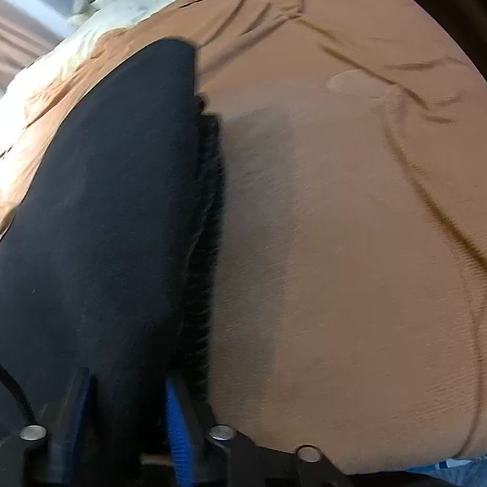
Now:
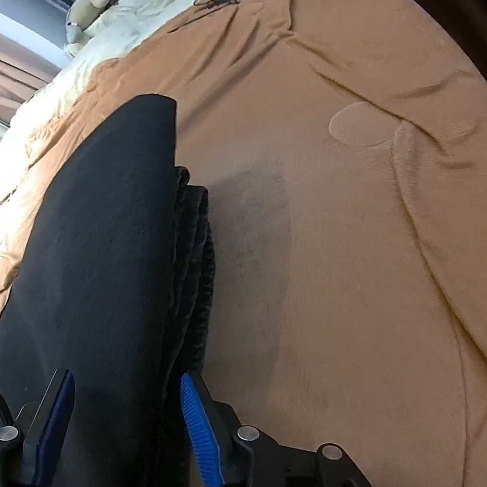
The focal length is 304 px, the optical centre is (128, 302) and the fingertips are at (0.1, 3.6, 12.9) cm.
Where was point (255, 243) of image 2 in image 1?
[262, 164]
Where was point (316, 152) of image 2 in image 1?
[318, 101]
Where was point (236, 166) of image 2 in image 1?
[245, 109]
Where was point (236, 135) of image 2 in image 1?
[245, 87]
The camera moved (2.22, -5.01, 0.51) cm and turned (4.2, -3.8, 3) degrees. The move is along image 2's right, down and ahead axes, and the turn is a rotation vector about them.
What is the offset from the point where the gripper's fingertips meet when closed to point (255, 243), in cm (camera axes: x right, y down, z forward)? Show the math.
Match in image 1: (262, 164)
Lens distortion: too large to triangulate
Estimated depth ≈ 16.3 cm
Right of the camera ≈ 7.4 cm
Down from the camera ≈ -3.4 cm
From the fingertips = (right, down, depth) − fingertips = (7.4, -3.4, 16.3) − (0.1, 3.6, 12.9) = (7.3, -7.0, 3.4) cm
Would the fingertips close on that exact spot? no
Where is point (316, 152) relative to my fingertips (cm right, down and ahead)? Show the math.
Match in image 1: (318, 101)
Lens distortion: too large to triangulate
Estimated depth ≈ 15.2 cm
Right of the camera ≈ 12.3 cm
Down from the camera ≈ -9.8 cm
From the fingertips = (right, down, depth) − fingertips = (12.3, -9.8, 15.2) − (0.1, 3.6, 12.9) = (12.2, -13.4, 2.3) cm
Would the fingertips close on that exact spot? no
